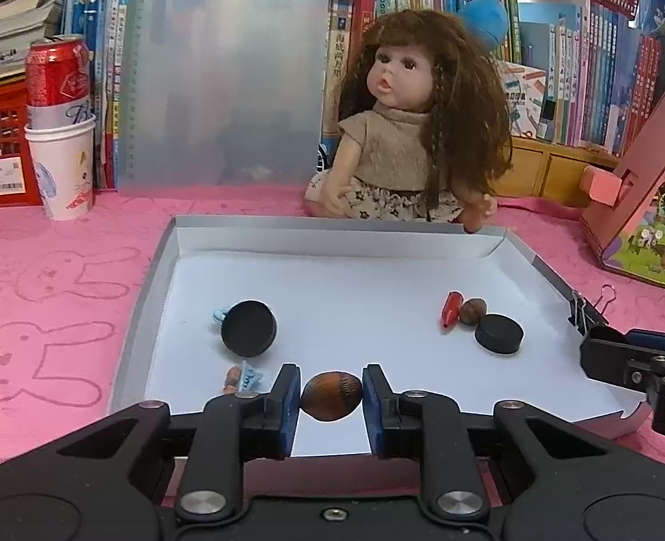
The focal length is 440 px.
Q: distance between point (x=384, y=232) and point (x=118, y=272) (cm)? No need to be exact. 22 centimetres
How much distance separates the camera from point (x=556, y=518) (cm)? No need to be exact. 5 centimetres
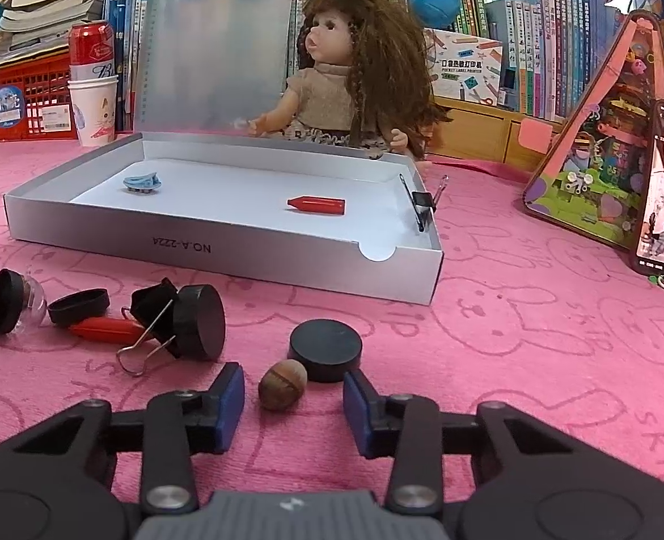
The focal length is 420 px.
Q: distance between point (x=164, y=59) and point (x=447, y=357) (cm)? No need to be exact. 58 centimetres
How much distance separates the camera from point (x=47, y=217) (cm)? No need to be exact. 24 centimetres
